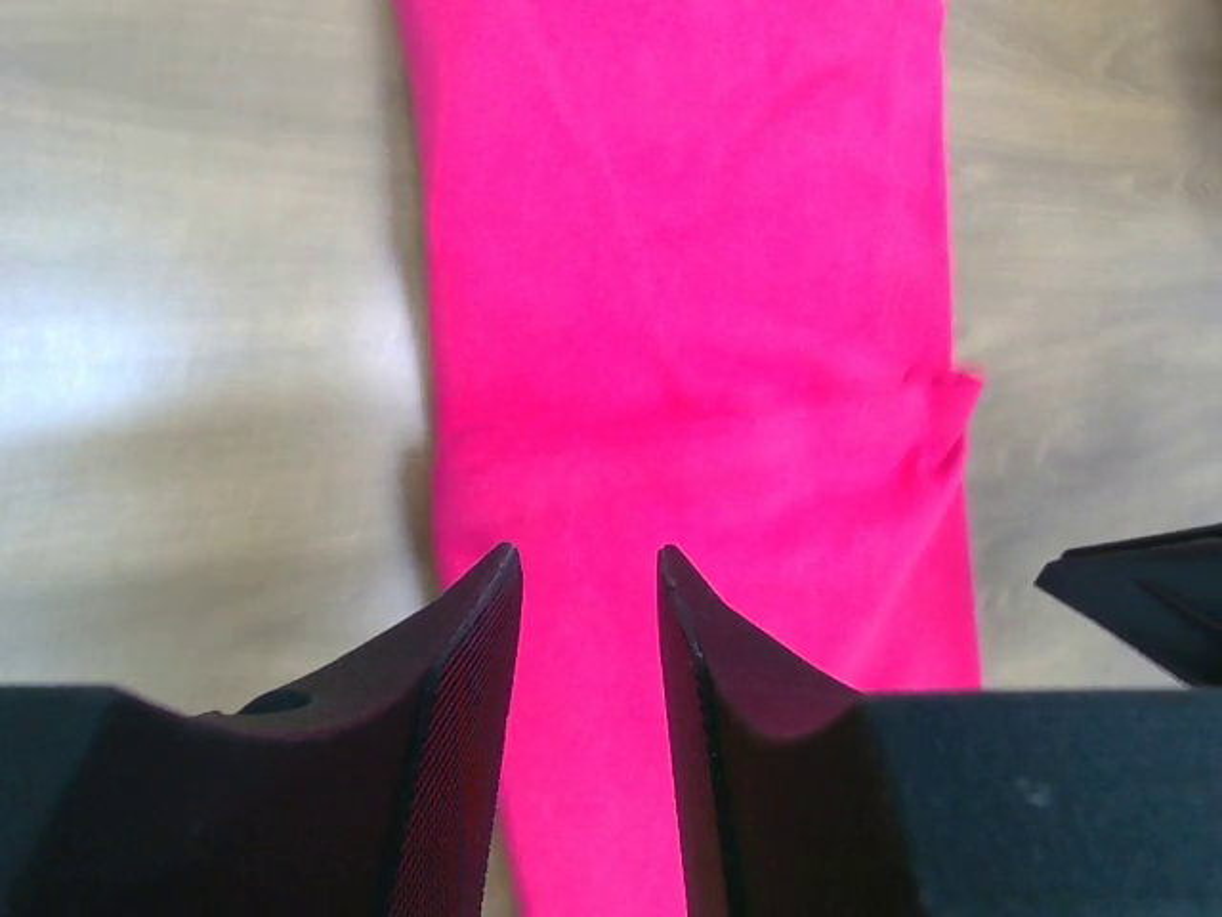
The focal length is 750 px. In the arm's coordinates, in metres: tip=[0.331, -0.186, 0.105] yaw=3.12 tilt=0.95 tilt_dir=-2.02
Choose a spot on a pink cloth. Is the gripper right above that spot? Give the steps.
Pink cloth: at (684, 195)
Spot straight below the gripper: (447, 520)
Offset right in the picture ~ 0.086 m
Offset up in the picture ~ 0.109 m
Picture right, in the arm's axes = (cos(yaw), sin(yaw)) = (cos(3.12), sin(3.12)) = (-1.000, 0.022)
Picture up, in the arm's axes = (-sin(yaw), cos(yaw)) = (-0.022, -1.000)
Move = offset right * picture right + offset up * picture up = 0.086 * (-1.000, 0.022) + 0.109 * (-0.022, -1.000) = (-0.088, -0.107) m
Target = tip + move = (0.331, -0.186) + (-0.088, -0.107) = (0.243, -0.293) m
Distance to move = sqrt((-0.088)**2 + (-0.107)**2) = 0.139 m
Lined up (within 0.02 m)? 0.139 >= 0.02, so no
